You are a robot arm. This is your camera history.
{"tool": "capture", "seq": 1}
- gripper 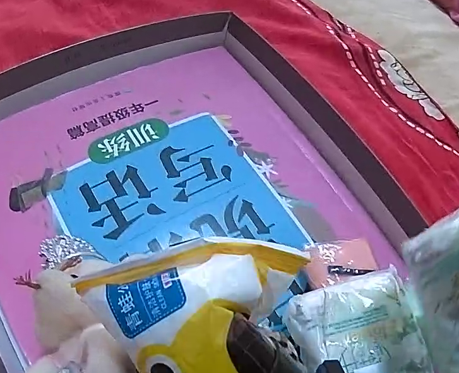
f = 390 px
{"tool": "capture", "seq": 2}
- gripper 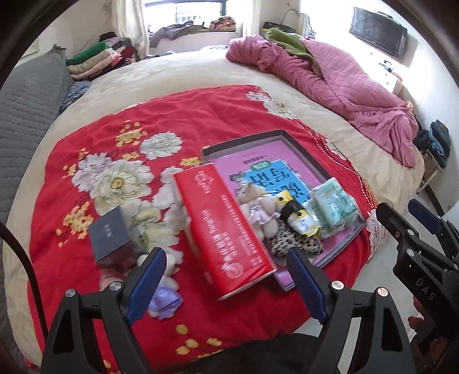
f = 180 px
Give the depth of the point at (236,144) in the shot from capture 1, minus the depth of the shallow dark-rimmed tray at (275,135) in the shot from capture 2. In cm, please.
-17.2
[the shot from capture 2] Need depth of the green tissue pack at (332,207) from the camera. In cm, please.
24.5
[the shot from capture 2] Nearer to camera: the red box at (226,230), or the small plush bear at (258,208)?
red box
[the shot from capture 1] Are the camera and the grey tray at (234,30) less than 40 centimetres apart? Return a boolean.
true
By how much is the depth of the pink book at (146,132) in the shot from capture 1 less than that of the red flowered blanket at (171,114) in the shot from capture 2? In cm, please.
24.4
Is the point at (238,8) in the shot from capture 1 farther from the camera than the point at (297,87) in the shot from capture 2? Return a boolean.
false
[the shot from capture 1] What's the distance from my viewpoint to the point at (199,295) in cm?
9.2
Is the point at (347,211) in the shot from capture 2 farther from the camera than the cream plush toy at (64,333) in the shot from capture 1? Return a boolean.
true
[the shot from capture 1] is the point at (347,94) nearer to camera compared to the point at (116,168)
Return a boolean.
false
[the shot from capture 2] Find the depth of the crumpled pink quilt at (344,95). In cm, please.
53.9
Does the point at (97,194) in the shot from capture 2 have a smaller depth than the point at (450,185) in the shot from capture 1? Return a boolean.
false
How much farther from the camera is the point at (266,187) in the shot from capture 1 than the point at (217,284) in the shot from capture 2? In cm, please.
5.3
